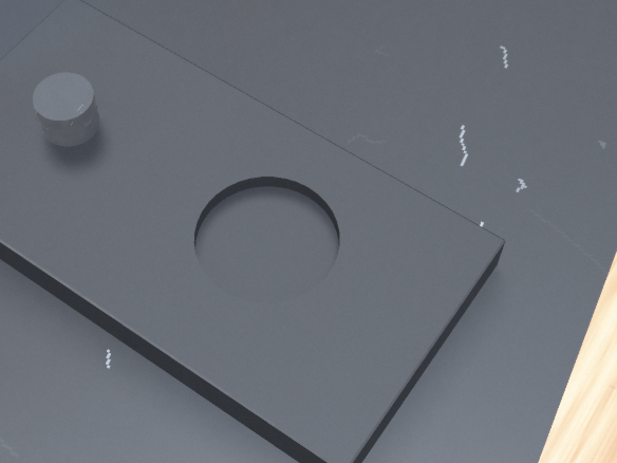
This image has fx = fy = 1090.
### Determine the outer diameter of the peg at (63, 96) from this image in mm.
16

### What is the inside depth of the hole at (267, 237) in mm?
5

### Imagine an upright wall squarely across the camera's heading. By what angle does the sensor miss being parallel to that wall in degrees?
60

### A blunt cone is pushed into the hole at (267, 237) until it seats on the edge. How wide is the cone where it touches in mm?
36

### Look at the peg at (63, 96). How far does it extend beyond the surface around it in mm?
11

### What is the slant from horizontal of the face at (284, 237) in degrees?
0

